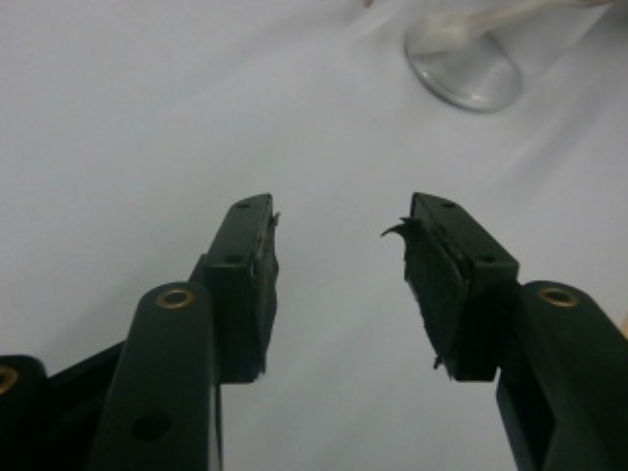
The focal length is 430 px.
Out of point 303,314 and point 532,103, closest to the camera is point 303,314.
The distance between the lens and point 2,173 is 17.8 cm.
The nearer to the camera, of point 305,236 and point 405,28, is point 305,236.
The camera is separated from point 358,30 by 25.1 cm.
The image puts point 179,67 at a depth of 21.6 cm.
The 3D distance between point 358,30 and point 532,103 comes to 11.5 cm.
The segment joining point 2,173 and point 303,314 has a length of 14.0 cm.
